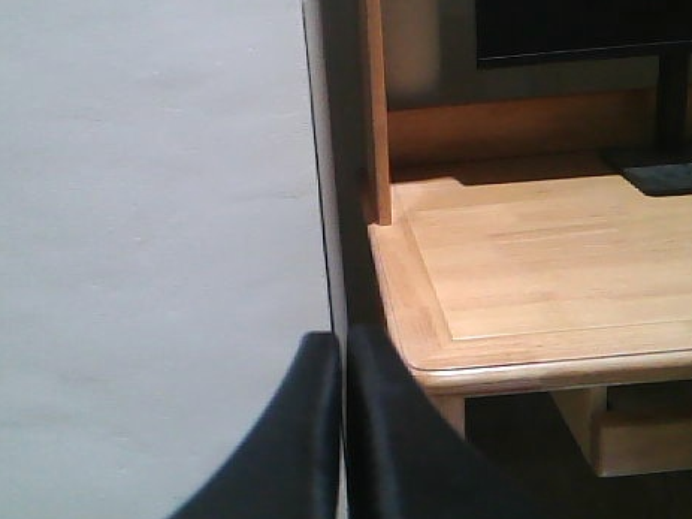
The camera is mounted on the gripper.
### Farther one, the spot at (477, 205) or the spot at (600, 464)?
the spot at (477, 205)

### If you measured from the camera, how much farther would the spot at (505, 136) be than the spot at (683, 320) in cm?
42.5 cm

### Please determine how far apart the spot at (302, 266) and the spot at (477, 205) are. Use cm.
21.5 cm

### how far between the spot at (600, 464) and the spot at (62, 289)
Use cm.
58.1 cm

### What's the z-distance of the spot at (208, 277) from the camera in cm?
84.0 cm

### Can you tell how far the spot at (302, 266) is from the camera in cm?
83.8 cm

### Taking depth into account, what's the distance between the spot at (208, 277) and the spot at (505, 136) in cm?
45.7 cm

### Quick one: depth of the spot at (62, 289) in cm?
83.9 cm

